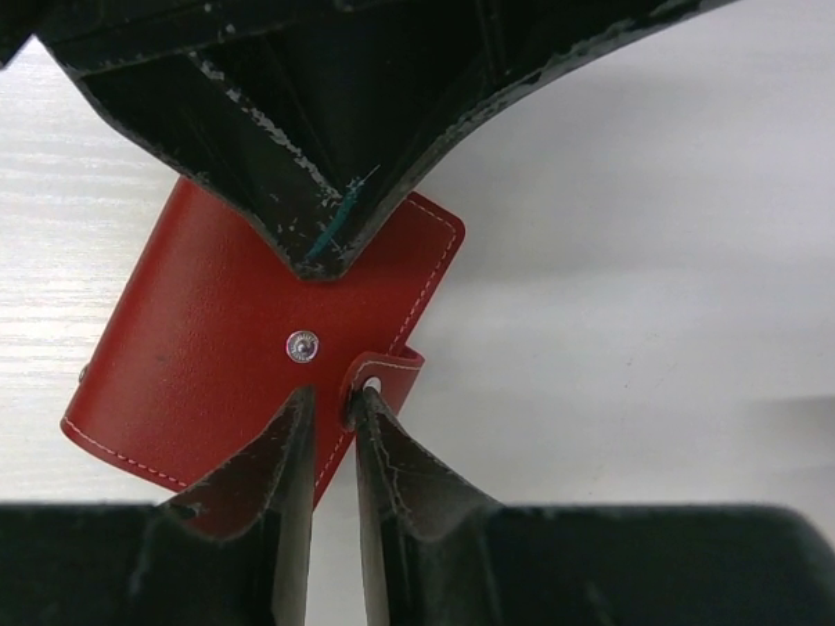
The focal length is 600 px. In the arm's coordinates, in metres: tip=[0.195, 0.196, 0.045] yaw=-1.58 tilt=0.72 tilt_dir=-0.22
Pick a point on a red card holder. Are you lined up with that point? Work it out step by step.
Red card holder: at (190, 377)
Going straight down, the gripper lands at: (324, 380)
Error right in the image ≈ -0.036 m
Error up in the image ≈ 0.002 m
Image right, in the arm's axes = (cos(yaw), sin(yaw)) = (cos(-1.58), sin(-1.58)) = (-0.009, -1.000)
Image up, in the arm's axes = (-sin(yaw), cos(yaw)) = (1.000, -0.009)
Move = error right * image right + error up * image up = -0.036 * (-0.009, -1.000) + 0.002 * (1.000, -0.009) = (0.002, 0.036) m
New position = tip + move = (0.195, 0.196) + (0.002, 0.036) = (0.197, 0.232) m
Length of the move = sqrt(0.002^2 + 0.036^2) = 0.036 m
Lined up (within 0.02 m)? 0.036 >= 0.02, so no
